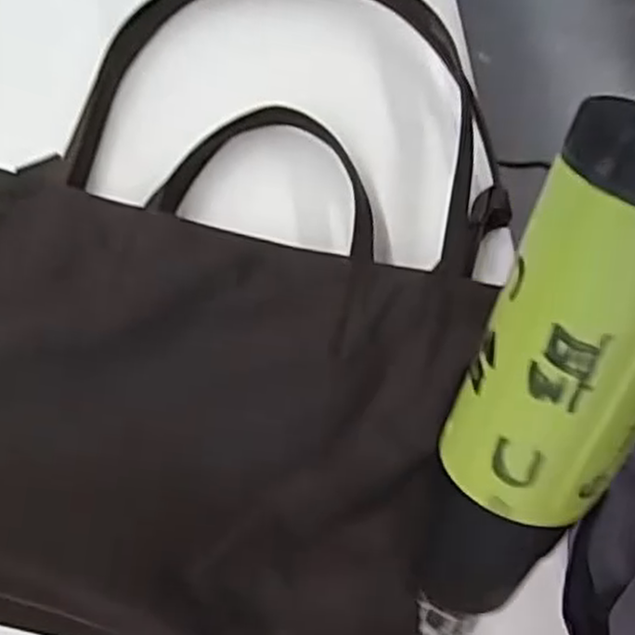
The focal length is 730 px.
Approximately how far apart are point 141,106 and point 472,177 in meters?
0.26

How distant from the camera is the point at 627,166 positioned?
0.735 ft

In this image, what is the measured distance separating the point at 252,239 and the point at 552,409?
1.013 ft

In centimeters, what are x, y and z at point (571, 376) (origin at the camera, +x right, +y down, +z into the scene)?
(9.0, 2.1, 25.3)

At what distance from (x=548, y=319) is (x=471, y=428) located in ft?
0.19

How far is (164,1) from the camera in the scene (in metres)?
0.60

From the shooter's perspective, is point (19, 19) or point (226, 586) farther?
point (19, 19)

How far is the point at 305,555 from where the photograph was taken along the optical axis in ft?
1.44

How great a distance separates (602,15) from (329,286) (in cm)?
137.6

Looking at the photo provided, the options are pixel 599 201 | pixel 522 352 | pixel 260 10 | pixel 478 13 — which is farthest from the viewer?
pixel 478 13

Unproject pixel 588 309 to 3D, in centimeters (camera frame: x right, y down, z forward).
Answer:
(9.1, -0.2, 24.4)

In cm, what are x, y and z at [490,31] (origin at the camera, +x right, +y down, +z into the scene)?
(35.1, -55.4, 156.0)

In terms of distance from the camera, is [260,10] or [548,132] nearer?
[260,10]

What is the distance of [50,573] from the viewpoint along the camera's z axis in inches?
16.54

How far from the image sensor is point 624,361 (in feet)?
0.81

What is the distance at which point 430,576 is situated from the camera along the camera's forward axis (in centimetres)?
43.2

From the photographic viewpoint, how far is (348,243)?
0.52 metres

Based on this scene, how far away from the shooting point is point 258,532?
444mm

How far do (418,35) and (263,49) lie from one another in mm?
122

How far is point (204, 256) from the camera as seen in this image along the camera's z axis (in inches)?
20.51

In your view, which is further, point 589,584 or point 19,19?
point 19,19

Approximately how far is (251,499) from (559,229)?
0.919 ft

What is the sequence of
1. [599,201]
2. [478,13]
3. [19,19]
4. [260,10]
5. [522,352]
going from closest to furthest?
[599,201] < [522,352] < [260,10] < [19,19] < [478,13]
